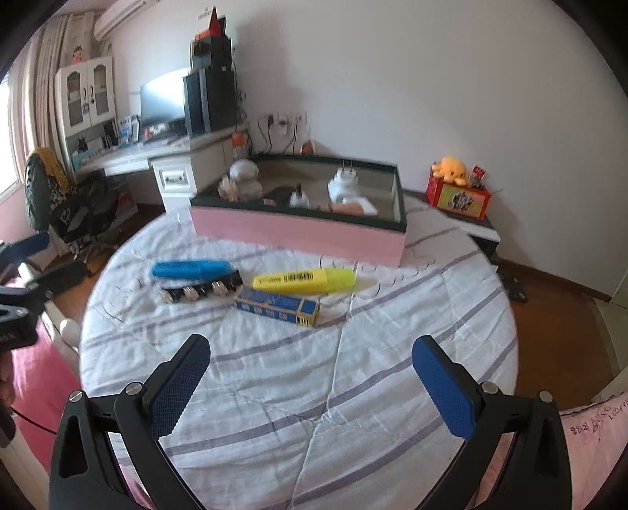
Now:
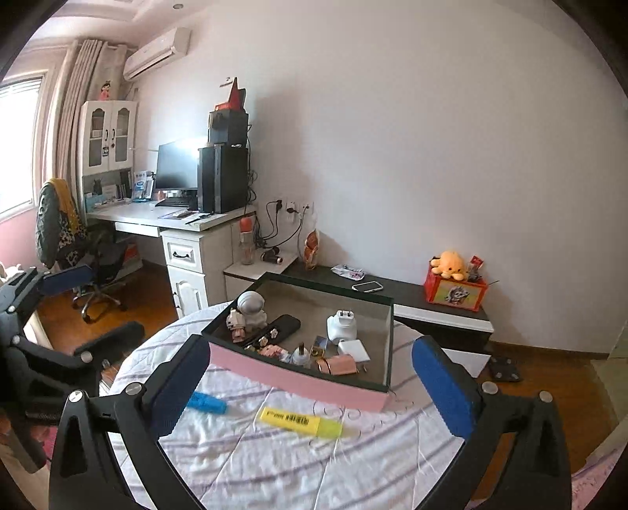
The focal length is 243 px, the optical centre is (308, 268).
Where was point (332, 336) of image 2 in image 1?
[334, 197]
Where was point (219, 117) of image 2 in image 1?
[201, 44]
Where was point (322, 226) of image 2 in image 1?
[316, 136]
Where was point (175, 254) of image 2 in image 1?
[167, 180]
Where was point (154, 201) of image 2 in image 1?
[142, 141]
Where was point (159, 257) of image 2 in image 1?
[154, 194]
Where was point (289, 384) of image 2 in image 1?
[290, 237]
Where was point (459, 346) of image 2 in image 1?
hidden
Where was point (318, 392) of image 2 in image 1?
[324, 242]
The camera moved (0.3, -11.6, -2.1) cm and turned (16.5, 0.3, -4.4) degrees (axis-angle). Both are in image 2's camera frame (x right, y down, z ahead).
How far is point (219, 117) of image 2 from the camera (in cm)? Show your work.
In image 1: (201, 44)
Lens distortion: too large to triangulate
Estimated depth ≈ 105.9 cm
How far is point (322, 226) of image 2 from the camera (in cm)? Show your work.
In image 1: (316, 136)
Lens distortion: too large to triangulate
Estimated depth ≈ 141.9 cm
